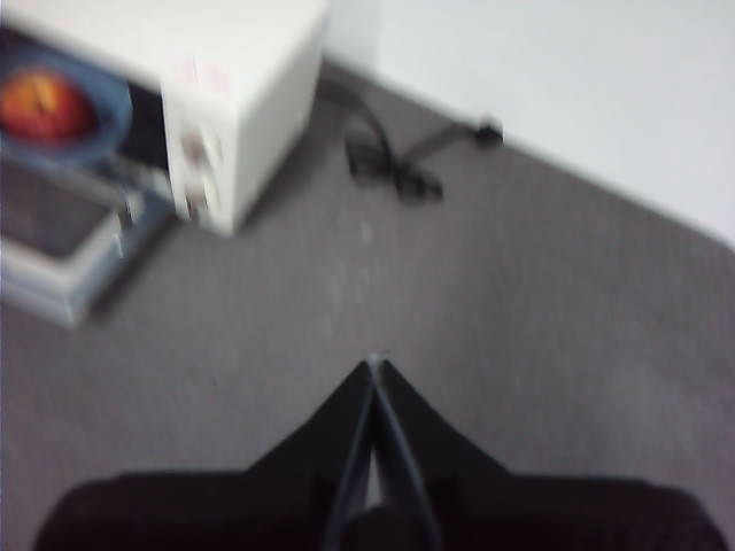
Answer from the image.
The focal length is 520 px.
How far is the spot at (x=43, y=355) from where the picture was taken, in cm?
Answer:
46.3
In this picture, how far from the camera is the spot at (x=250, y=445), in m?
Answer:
0.478
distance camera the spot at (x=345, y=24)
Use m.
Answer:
0.712
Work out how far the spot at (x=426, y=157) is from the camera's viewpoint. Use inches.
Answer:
28.1
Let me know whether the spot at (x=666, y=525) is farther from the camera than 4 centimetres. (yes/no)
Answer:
Yes.
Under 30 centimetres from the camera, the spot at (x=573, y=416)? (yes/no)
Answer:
No.
